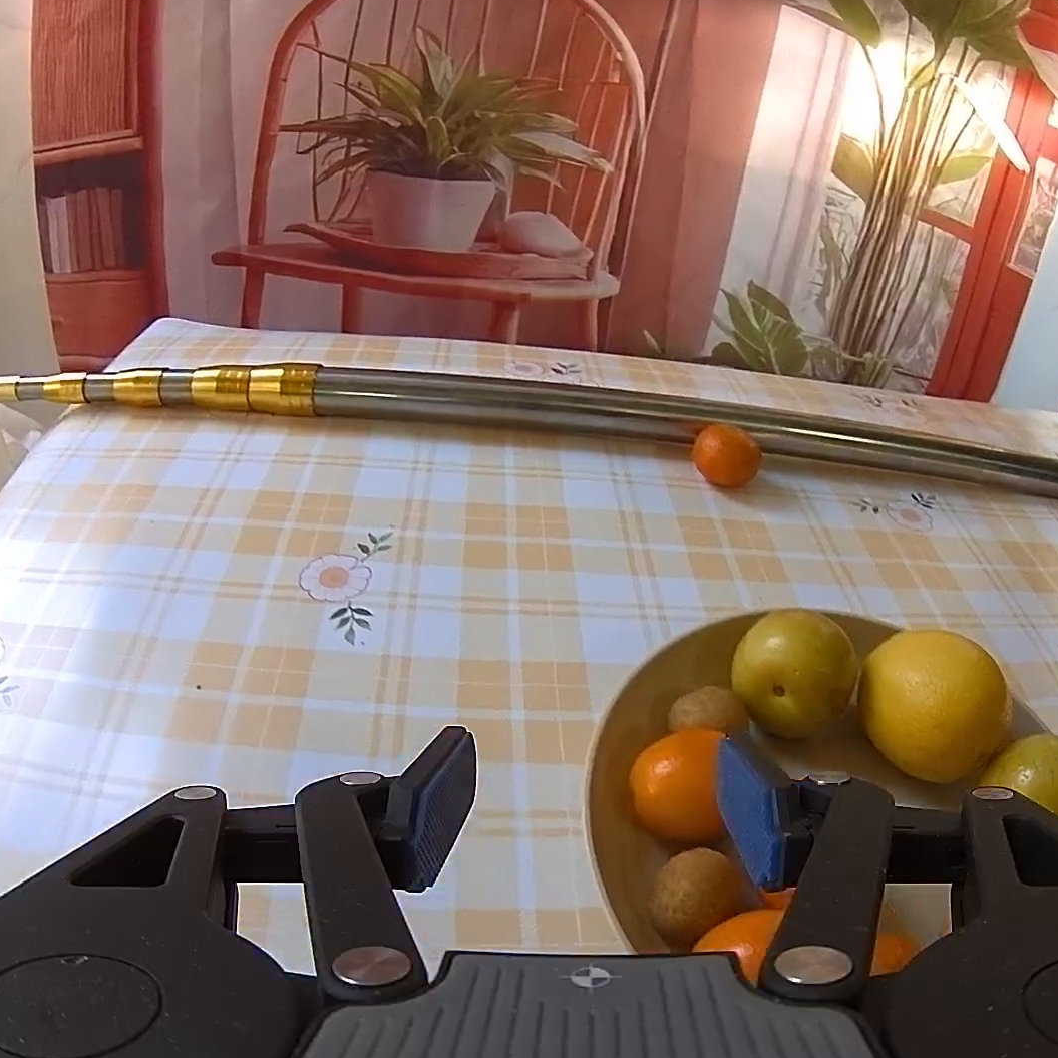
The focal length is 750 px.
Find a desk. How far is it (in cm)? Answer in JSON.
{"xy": [206, 612], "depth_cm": 27.8}
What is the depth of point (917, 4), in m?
0.564
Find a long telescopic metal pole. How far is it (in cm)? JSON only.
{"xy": [607, 401], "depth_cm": 41.6}
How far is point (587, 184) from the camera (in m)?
0.722
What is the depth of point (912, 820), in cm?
9.2
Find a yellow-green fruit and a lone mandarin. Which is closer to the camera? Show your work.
Yellow-green fruit: at (794, 659), depth ≈ 24.6 cm
Lone mandarin: at (727, 456), depth ≈ 39.2 cm
Compare the depths: 24.6 < 39.2
Closer: yellow-green fruit
